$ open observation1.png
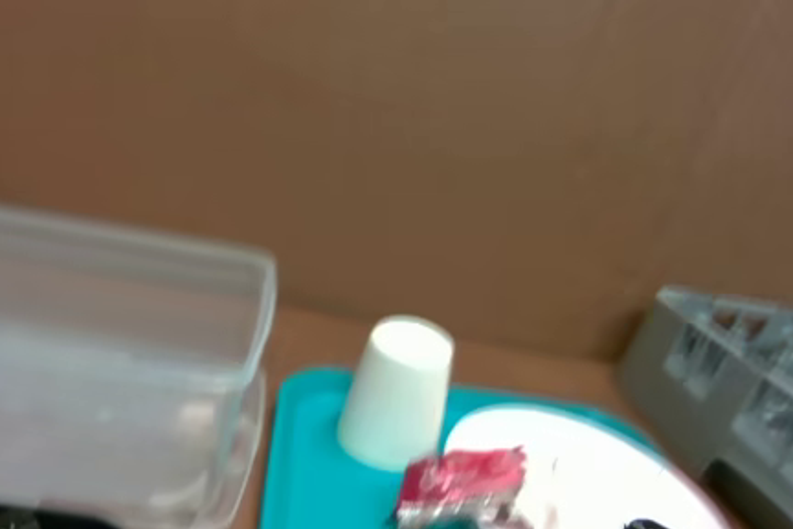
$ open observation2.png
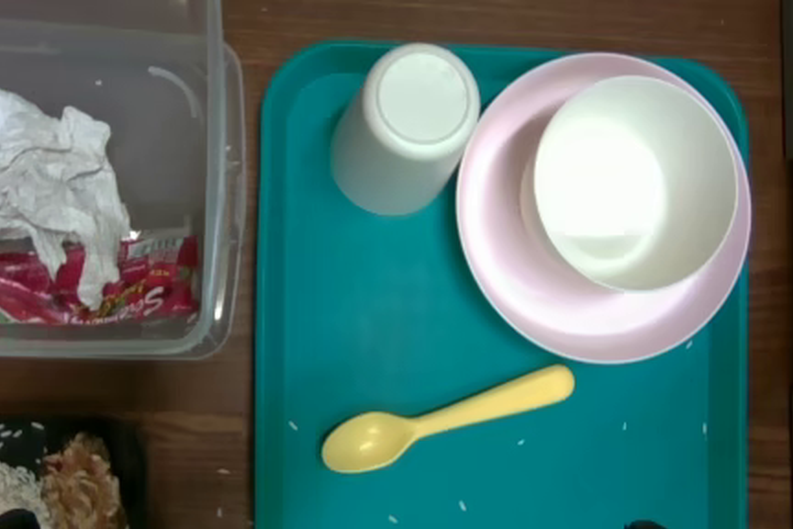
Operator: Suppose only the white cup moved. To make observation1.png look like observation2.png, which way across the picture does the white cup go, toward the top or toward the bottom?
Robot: toward the top
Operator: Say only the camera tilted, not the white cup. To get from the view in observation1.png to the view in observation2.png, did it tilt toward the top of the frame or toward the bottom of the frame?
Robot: toward the bottom of the frame
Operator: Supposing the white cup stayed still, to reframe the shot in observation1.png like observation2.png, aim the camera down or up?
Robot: down
